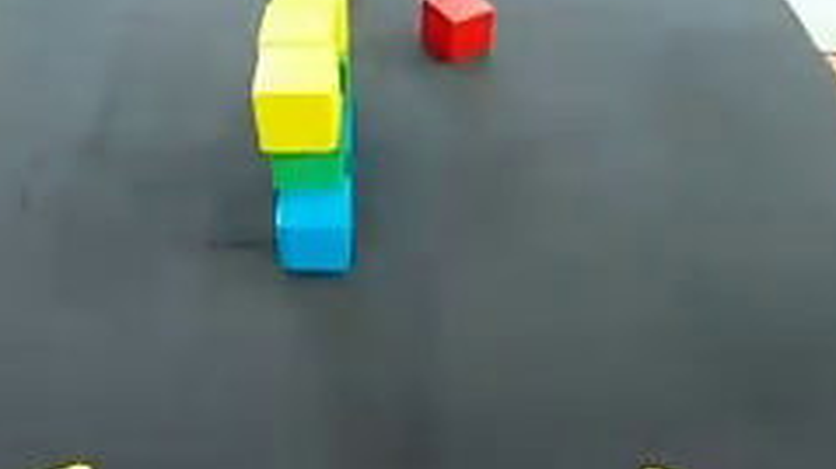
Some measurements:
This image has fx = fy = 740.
Moving the small red cube seen at <456, 19> horizontally to reach the yellow cube seen at <295, 82>: right or left? -> left
Is the 1 cm opening of the gripper wide enough for the yellow cube seen at <295, 82>? (Y/N) -> N
When the yellow cube seen at <295, 82> is the comparison point, does the small red cube seen at <456, 19> sit farther from the camera or closer to it? -> farther
